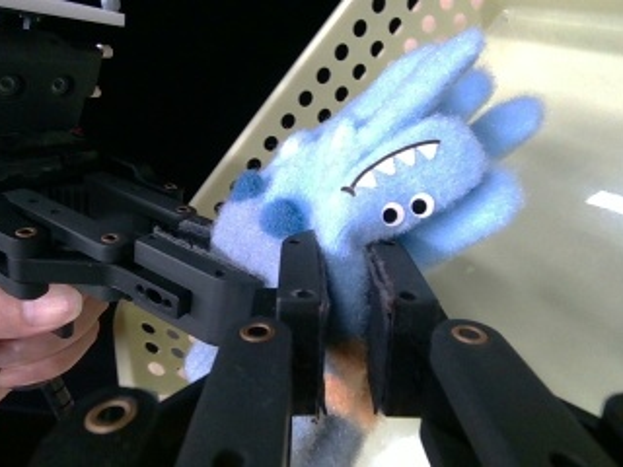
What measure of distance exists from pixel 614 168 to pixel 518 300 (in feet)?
0.219

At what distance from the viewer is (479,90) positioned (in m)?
0.102

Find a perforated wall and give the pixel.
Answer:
(351, 67)

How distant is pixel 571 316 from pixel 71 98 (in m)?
0.215

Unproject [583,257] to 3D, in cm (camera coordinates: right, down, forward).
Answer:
(10.8, 1.0, 17.2)

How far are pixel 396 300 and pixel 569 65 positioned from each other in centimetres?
20.7

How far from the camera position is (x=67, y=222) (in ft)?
0.410

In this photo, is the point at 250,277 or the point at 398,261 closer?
the point at 398,261

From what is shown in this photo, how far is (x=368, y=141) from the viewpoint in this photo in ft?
0.310

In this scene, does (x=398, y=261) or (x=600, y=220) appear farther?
(x=600, y=220)

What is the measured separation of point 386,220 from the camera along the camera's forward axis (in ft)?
0.295

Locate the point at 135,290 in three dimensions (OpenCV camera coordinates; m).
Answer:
(-0.052, 0.017, 0.122)

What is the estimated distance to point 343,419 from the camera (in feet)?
0.276

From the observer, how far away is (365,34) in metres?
0.223

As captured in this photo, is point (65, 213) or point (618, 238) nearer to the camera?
point (65, 213)

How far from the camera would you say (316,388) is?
7.1 centimetres

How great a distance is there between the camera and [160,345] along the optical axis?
0.746 feet

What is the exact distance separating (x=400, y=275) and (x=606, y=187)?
0.150 metres
